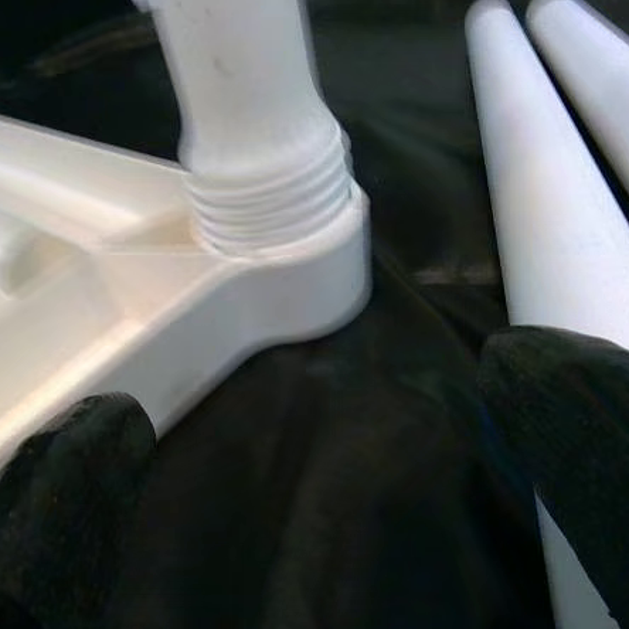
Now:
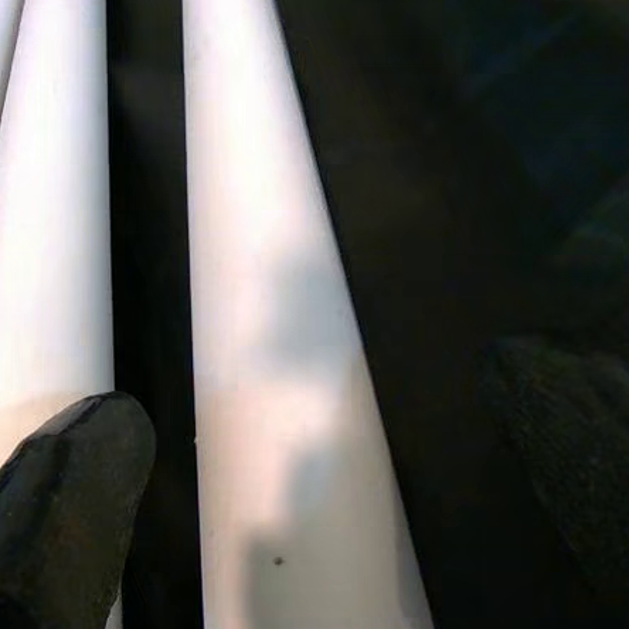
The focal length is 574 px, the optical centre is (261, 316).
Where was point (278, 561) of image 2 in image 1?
out of view
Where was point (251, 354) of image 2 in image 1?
out of view
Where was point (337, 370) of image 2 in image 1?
out of view
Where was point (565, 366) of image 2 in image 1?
on the gripper
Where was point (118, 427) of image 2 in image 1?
on the gripper
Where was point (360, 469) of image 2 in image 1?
out of view
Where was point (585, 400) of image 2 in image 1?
on the gripper
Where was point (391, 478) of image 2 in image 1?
out of view
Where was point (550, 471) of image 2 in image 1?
on the gripper
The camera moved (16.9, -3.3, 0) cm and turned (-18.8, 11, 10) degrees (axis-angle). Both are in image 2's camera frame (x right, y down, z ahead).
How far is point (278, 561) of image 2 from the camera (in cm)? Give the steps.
In image 1: out of view, so can't triangulate
Depth: about 11.4 cm
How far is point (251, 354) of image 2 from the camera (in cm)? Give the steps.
In image 1: out of view, so can't triangulate
Depth: about 14.6 cm
